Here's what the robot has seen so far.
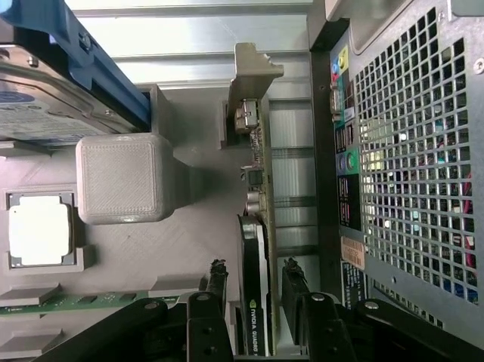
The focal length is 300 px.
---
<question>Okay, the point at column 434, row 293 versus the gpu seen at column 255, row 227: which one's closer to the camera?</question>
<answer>The point at column 434, row 293</answer>
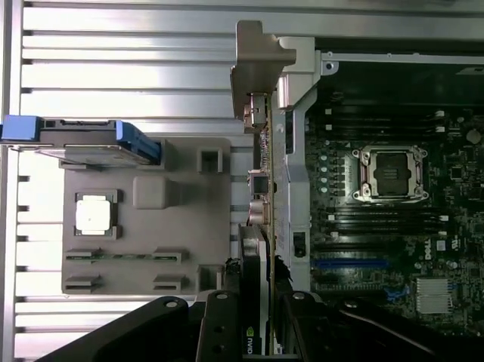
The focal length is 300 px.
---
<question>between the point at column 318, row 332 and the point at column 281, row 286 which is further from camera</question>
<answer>The point at column 281, row 286</answer>
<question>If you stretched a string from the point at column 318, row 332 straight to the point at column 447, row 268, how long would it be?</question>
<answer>Approximately 0.403 metres</answer>
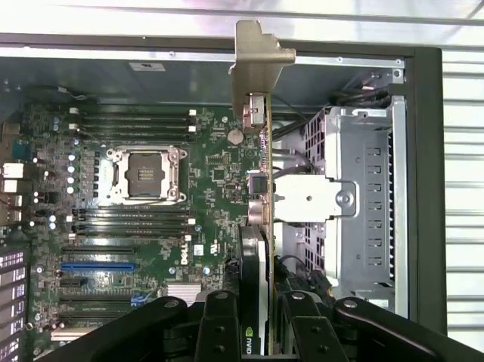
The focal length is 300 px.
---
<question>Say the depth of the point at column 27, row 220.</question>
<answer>Approximately 0.369 metres</answer>
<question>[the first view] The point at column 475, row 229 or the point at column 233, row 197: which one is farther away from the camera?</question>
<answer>The point at column 233, row 197</answer>
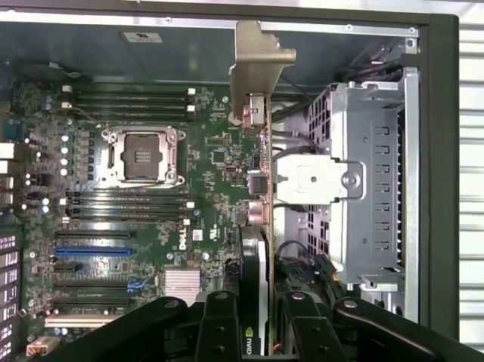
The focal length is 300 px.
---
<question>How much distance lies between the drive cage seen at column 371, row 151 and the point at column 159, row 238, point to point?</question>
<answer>Approximately 0.257 metres</answer>
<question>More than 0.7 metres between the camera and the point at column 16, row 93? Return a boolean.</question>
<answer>False</answer>
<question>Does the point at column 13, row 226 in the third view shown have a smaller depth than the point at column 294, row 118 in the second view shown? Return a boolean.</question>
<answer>False</answer>
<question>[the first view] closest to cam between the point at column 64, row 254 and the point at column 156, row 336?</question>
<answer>The point at column 156, row 336</answer>
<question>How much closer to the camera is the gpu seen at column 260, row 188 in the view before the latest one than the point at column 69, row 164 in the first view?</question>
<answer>0.076 metres</answer>
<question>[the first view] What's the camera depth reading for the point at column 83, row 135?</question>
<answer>Approximately 0.193 metres</answer>
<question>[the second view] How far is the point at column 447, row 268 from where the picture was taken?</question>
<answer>Approximately 0.389 metres</answer>
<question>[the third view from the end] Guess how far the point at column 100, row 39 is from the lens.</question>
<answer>Approximately 0.408 metres</answer>
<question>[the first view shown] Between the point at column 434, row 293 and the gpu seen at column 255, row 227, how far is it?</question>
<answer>Approximately 0.085 metres</answer>
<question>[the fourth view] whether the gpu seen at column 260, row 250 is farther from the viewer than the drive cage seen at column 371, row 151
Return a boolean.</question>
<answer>False</answer>
